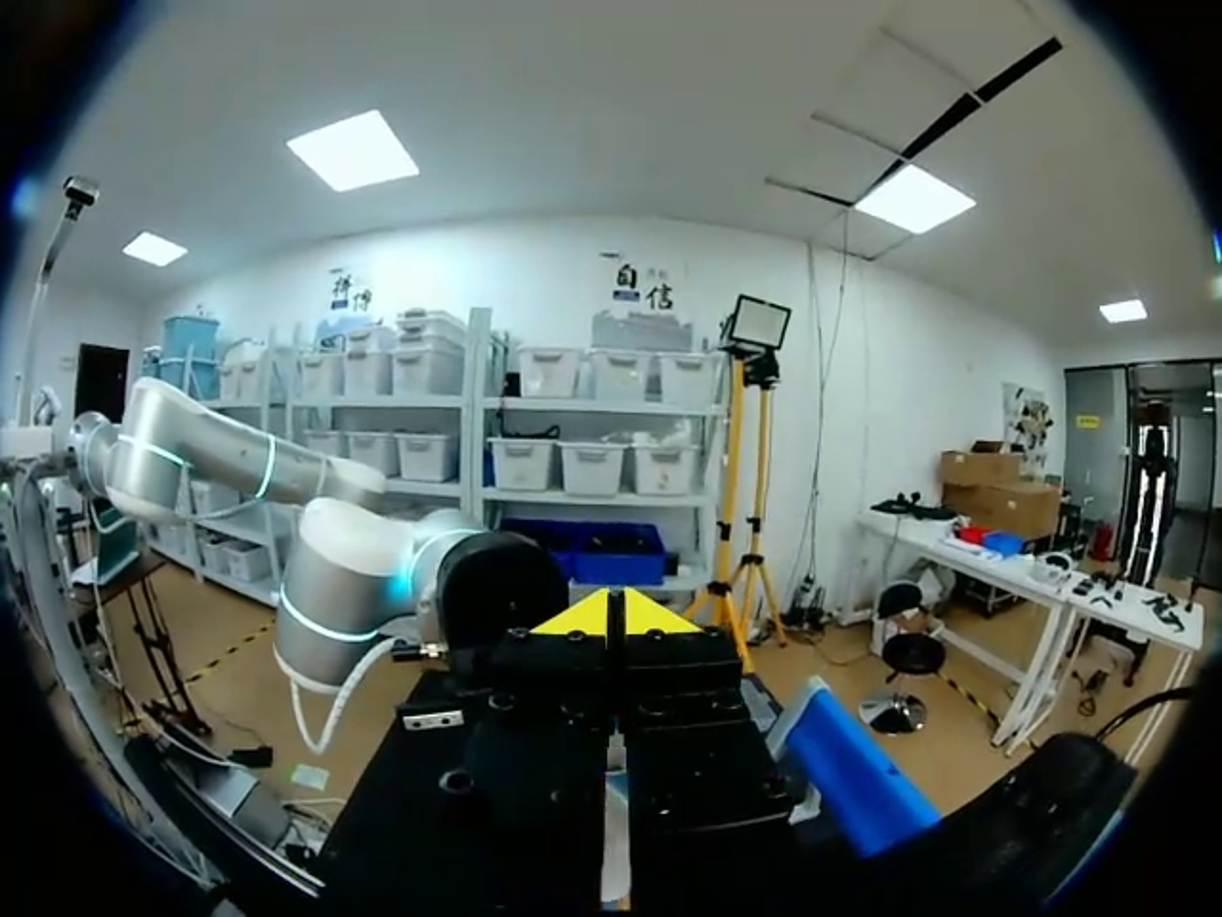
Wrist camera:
| measured depth of the white box at pixel x=520, y=459 | 1.7 m |
